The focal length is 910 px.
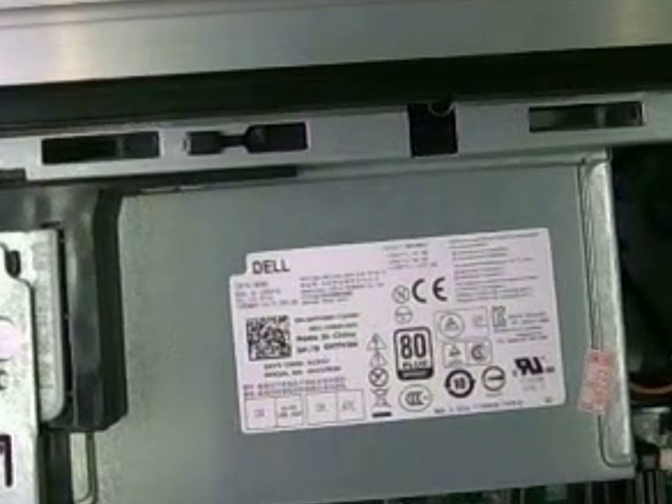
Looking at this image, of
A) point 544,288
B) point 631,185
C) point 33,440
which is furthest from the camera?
point 631,185

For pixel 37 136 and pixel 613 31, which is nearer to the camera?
pixel 37 136

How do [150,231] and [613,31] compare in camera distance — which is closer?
[150,231]

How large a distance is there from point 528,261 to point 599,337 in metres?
0.025

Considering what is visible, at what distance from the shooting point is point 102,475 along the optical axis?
212 millimetres

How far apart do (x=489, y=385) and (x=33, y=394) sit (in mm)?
104

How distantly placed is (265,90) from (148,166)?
0.104ft

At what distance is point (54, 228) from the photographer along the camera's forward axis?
0.201 m

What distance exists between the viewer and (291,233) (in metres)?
0.216

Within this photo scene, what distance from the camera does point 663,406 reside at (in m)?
0.357

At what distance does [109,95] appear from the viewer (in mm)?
204

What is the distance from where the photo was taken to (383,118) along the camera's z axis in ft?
0.681

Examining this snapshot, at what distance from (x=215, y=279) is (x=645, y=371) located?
0.218 metres

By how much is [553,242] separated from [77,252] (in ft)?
0.366

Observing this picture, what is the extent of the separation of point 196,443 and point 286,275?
0.045 m

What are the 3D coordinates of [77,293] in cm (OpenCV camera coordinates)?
(-5.8, 0.9, 20.4)

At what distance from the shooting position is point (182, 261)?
21.4 centimetres

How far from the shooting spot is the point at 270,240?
0.215 metres

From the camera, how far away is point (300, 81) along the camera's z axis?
0.676 ft

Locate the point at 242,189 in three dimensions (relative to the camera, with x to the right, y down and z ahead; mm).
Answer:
(-22, -15, 215)

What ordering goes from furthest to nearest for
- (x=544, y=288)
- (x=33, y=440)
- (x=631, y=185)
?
(x=631, y=185) > (x=544, y=288) > (x=33, y=440)

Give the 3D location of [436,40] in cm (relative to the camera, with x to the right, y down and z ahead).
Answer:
(4.2, -8.9, 38.0)
